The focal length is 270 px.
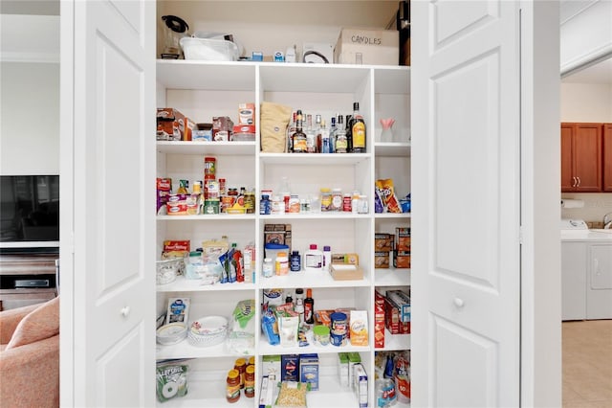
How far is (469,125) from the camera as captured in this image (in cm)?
104

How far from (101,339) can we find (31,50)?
2.55m

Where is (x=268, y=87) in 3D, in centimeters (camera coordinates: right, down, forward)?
(-25, -76, 178)

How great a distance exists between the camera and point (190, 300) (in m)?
1.80

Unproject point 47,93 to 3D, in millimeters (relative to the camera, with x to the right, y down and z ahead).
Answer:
(-2046, -874, 2150)

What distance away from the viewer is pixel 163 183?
1.56 meters

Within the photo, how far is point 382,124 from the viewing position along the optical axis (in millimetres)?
1721

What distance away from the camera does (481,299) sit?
100cm

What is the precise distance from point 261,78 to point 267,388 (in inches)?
71.3

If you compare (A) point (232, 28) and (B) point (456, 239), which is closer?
(B) point (456, 239)

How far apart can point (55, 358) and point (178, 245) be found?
28.4 inches

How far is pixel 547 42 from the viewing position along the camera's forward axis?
89cm

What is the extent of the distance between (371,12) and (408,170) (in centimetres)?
113

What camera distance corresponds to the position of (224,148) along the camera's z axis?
1.63 metres

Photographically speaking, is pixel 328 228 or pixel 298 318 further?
pixel 328 228

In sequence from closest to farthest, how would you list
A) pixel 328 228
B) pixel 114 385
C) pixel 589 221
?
pixel 114 385 < pixel 328 228 < pixel 589 221

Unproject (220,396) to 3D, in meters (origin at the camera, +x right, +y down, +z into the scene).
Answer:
(-0.52, 1.16, 1.65)

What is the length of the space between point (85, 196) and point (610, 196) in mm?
5146

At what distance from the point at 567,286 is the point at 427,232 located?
2.94m

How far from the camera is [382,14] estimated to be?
1.91 meters

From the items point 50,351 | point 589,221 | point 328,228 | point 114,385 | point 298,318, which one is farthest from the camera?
point 589,221

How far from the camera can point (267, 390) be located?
1.56 metres
